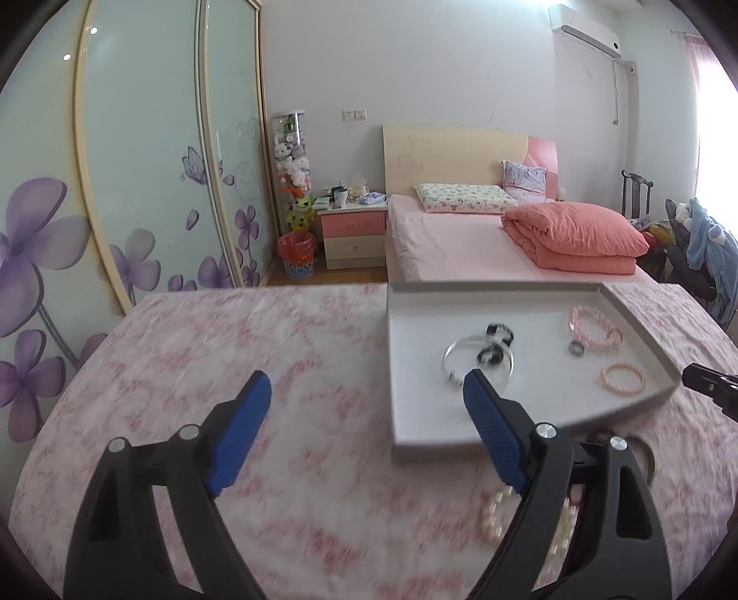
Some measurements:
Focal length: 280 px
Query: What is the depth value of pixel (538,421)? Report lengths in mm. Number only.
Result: 195
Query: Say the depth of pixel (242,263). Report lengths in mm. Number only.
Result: 1565
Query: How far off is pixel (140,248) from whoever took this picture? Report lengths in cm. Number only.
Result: 75.3
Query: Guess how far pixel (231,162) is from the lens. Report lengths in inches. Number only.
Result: 53.4
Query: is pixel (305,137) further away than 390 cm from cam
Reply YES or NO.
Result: NO
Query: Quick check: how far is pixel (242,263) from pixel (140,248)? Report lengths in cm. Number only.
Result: 81.5
